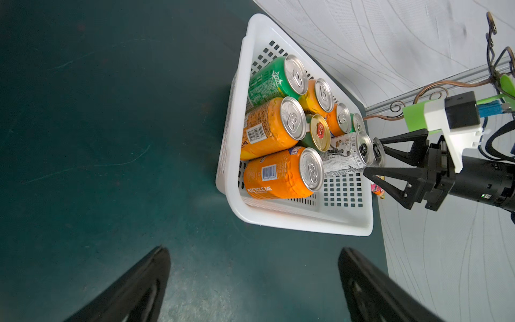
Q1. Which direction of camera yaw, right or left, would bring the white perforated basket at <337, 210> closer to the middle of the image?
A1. Right

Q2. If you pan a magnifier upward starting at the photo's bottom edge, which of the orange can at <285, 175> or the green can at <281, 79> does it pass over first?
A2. The orange can

